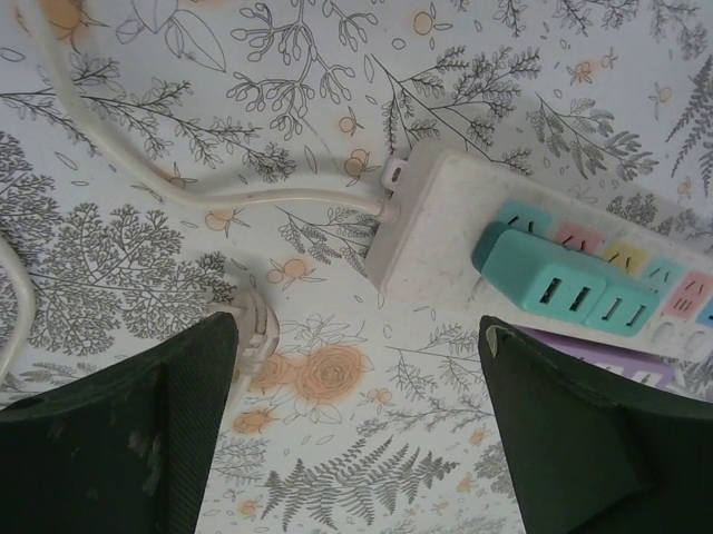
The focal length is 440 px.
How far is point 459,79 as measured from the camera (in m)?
0.209

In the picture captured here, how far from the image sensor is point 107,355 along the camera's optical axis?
21.8cm

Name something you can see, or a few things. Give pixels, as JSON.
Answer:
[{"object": "cord", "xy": [223, 200]}]

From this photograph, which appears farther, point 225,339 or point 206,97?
point 206,97

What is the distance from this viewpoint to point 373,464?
32.2cm

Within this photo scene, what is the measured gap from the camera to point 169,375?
0.098 m

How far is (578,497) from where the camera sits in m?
0.080

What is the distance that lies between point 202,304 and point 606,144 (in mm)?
246

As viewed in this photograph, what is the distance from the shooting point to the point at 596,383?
8.5 cm

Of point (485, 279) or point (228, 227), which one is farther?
point (485, 279)

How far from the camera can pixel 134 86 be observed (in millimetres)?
170

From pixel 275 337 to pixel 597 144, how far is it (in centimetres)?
21.4

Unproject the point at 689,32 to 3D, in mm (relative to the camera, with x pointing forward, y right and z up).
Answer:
(236, 184, 128)

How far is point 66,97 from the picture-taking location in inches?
6.48

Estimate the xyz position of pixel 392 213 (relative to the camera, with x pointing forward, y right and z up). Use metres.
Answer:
(0.209, 0.019, 0.026)

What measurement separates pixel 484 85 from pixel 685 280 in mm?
199

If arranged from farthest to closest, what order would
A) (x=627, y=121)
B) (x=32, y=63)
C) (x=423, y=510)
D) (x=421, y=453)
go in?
(x=423, y=510) > (x=421, y=453) > (x=627, y=121) > (x=32, y=63)

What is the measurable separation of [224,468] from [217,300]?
12.6 cm
